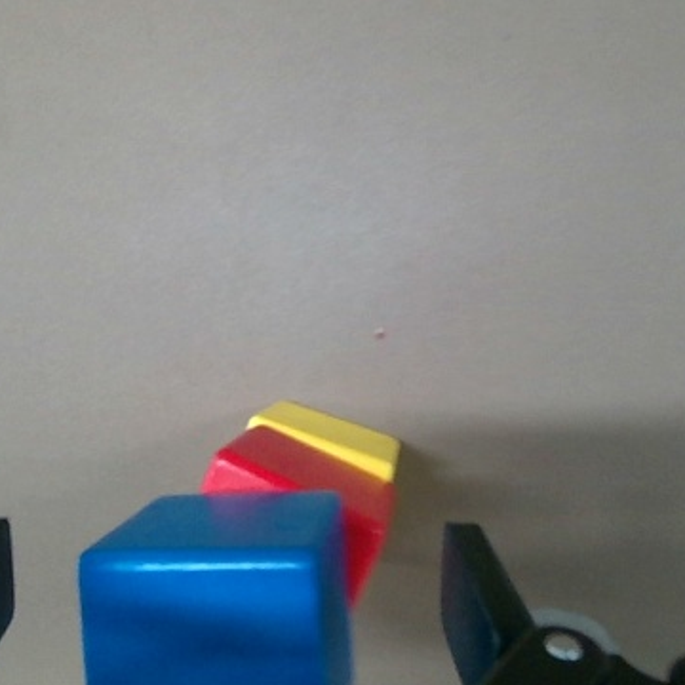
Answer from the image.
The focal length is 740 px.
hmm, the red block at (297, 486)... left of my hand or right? right
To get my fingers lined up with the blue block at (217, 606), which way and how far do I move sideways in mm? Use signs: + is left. +2
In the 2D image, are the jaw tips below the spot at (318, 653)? no
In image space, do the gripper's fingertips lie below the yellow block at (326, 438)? yes
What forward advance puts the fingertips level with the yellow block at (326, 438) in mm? 90
